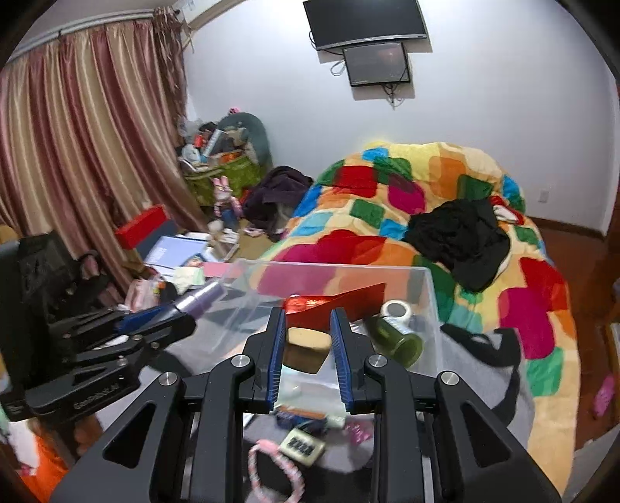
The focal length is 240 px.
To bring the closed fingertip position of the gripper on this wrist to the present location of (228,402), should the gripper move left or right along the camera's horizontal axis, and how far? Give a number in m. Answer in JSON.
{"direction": "left", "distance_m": 0.023}

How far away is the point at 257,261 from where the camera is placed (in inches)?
12.90

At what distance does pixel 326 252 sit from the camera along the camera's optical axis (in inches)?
20.76

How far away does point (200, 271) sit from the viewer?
793 mm

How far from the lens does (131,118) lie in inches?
47.26

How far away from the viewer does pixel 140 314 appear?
15.4 centimetres

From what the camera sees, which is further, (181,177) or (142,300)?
(181,177)

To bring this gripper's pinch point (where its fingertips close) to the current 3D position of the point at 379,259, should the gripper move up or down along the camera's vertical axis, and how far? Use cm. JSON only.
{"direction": "up", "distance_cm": 3.2}

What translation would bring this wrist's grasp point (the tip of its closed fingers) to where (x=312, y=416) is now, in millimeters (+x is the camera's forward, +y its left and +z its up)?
(48, -6, -105)

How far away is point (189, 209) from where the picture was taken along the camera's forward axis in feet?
5.878

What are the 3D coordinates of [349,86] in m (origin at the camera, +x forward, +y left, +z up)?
(1.291, -0.300, 1.142)

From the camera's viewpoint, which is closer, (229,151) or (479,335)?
(479,335)

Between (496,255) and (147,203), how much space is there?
79.56 inches

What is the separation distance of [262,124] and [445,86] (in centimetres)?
139.0

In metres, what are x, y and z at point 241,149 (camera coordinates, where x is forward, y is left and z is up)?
(1.720, 0.497, 0.855)

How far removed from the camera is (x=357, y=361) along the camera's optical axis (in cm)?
8.0

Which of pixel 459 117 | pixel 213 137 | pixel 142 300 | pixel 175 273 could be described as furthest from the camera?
pixel 213 137

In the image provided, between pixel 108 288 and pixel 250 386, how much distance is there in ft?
6.524

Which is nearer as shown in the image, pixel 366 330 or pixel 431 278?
pixel 431 278

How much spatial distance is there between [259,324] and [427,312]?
219mm

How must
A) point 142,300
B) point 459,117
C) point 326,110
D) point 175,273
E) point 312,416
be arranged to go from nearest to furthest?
point 312,416, point 142,300, point 175,273, point 459,117, point 326,110

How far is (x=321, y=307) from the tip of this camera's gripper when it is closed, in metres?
0.137

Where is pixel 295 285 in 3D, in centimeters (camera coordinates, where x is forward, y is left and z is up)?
(32.5, 1.2, -3.9)

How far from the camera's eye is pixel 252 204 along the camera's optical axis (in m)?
1.017

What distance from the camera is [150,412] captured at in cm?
5.1

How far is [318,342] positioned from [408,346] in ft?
0.442

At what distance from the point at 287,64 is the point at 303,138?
0.614 meters
